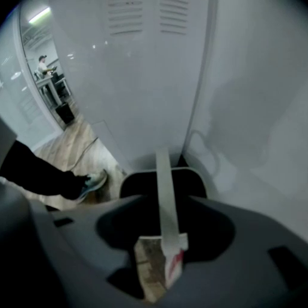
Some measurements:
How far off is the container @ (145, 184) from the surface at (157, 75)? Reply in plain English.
I get 33.8 cm.
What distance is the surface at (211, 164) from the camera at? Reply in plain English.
Approximately 22.9 cm.
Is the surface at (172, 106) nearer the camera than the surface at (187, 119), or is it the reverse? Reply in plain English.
The surface at (172, 106), by the look of it.
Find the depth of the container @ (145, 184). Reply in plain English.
About 34.3 cm.
